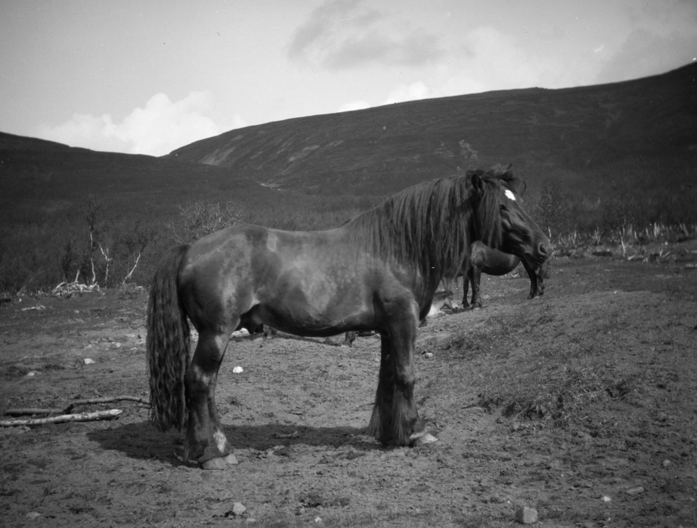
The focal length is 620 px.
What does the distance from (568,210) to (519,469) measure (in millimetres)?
54096

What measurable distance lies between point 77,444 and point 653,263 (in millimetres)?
24333

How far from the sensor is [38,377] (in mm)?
11553

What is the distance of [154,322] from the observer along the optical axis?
668 cm

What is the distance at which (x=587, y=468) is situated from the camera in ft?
19.7

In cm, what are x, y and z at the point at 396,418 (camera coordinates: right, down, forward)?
(55, 175, 699)

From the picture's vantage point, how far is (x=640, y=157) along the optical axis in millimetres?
77757

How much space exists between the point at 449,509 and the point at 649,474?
6.56 feet

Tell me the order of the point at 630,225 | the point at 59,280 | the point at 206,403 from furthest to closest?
the point at 630,225 → the point at 59,280 → the point at 206,403

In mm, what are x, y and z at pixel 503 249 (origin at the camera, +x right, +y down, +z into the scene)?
(1845, -177, 7338)

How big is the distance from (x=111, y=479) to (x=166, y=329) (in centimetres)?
159

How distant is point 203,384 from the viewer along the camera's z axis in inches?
254

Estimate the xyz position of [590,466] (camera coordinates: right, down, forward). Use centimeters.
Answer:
(237, 199, 603)

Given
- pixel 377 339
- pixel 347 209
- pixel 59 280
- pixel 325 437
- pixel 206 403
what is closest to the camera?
pixel 206 403

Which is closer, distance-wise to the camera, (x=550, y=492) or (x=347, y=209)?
(x=550, y=492)

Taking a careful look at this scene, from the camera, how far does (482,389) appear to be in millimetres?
8787

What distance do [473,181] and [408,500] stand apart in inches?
138

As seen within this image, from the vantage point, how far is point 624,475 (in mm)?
5744

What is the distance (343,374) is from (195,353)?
15.0 feet

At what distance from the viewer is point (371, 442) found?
289 inches

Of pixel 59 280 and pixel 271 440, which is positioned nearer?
pixel 271 440

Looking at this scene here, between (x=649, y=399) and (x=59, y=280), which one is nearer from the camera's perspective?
(x=649, y=399)

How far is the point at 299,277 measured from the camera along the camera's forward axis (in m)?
6.59
